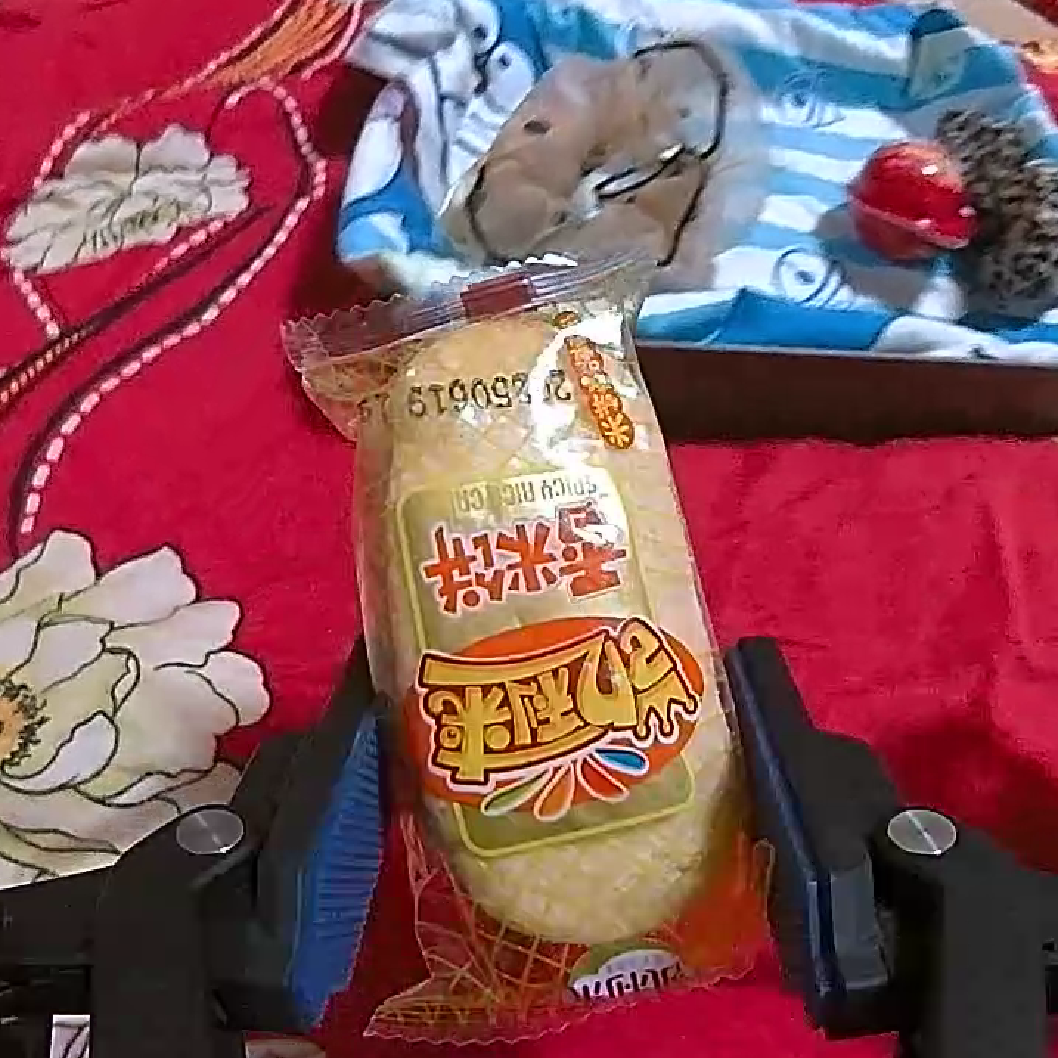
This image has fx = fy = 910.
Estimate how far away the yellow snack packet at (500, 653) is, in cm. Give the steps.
Real size ≈ 4.0 cm
Edge pixels: (372, 676), (705, 619)
Size in the image = √((705 − 372)² + (676 − 619)²) = 338 px
Depth = focal length × real size / size in the image = 910 × 4.0 / 338 = 10.8 cm
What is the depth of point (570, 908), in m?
0.088
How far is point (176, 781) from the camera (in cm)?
16.3
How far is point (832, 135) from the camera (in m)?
0.427
